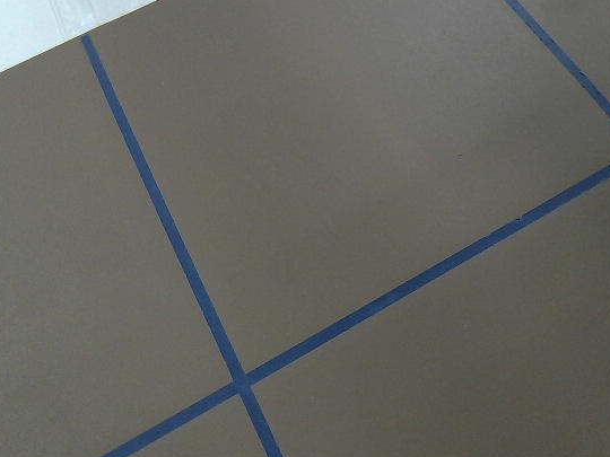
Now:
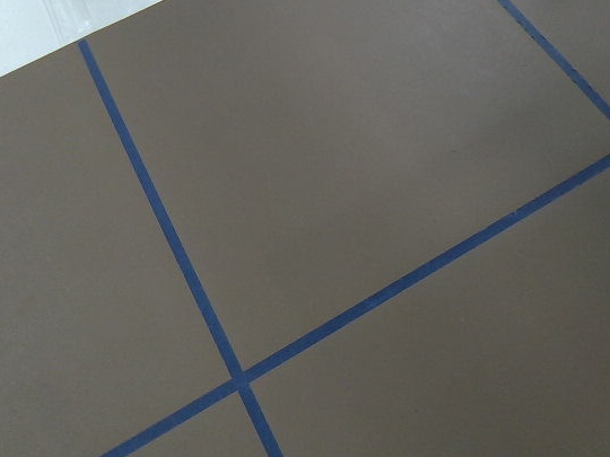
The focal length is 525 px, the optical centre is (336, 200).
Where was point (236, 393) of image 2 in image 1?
[238, 395]
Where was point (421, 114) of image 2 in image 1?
[428, 116]
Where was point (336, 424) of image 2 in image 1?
[337, 429]
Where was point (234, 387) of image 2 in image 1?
[235, 389]
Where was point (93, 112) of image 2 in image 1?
[96, 108]
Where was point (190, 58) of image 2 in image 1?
[194, 54]
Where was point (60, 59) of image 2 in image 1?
[63, 53]
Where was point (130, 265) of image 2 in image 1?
[132, 265]
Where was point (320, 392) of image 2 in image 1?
[321, 396]
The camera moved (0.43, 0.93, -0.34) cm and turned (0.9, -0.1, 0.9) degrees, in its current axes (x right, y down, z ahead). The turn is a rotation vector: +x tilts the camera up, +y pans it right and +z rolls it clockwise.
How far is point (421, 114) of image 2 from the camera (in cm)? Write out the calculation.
Match in image 1: (428, 116)
Lens distortion: small
With the camera's turn undone = (428, 116) rotated by (-0.9, 0.1, -0.9) degrees = (427, 123)
Disparity in y = 123 - 114 = 9 px, too small to triangulate
Depth by eye ≈ 49.9 cm
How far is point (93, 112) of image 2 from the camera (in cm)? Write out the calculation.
Match in image 1: (96, 108)
Lens distortion: small
With the camera's turn undone = (96, 108) rotated by (-0.9, 0.1, -0.9) degrees = (96, 120)
Disparity in y = 120 - 112 = 8 px, too small to triangulate
Depth by eye ≈ 52.6 cm
